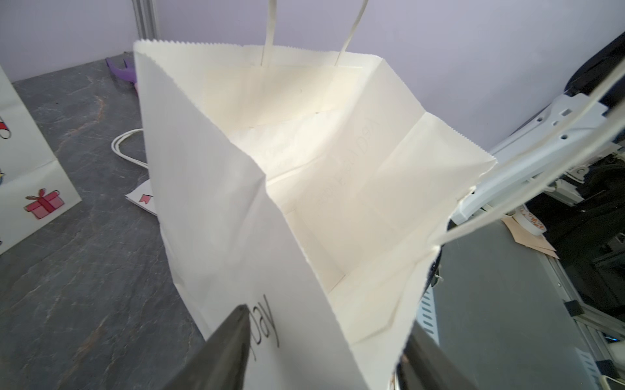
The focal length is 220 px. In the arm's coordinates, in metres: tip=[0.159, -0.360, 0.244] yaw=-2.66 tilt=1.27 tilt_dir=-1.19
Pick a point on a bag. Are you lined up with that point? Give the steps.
Bag: pixel (309, 175)
Going straight down, the gripper lands at: (252, 385)
Offset right in the image ≈ 0.024 m
Offset up in the image ≈ 0.205 m
Image right, in the arm's axes = (cos(yaw), sin(yaw)) = (cos(-2.66), sin(-2.66)) = (-0.886, -0.463)
Image up, in the arm's axes = (-sin(yaw), cos(yaw)) = (0.463, -0.886)
Move = offset right × image right + offset up × image up = 0.024 × (-0.886, -0.463) + 0.205 × (0.463, -0.886) = (0.074, -0.193) m
New position = tip + move = (0.159, -0.360) + (0.074, -0.193) = (0.233, -0.553) m
Distance to move = √(0.074² + (-0.193)²) = 0.207 m
Lined up (within 0.02 m)? 0.207 ≥ 0.02, so no
